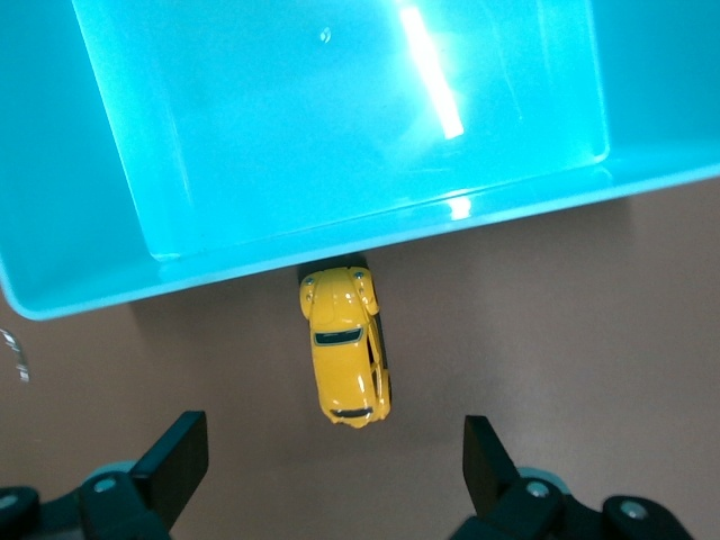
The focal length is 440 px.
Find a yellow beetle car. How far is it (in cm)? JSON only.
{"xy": [339, 303], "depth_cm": 26.8}
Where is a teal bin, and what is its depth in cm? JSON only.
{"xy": [191, 143], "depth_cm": 28.1}
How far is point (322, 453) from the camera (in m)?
0.315
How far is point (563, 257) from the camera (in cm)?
26.7
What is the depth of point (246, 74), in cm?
26.9
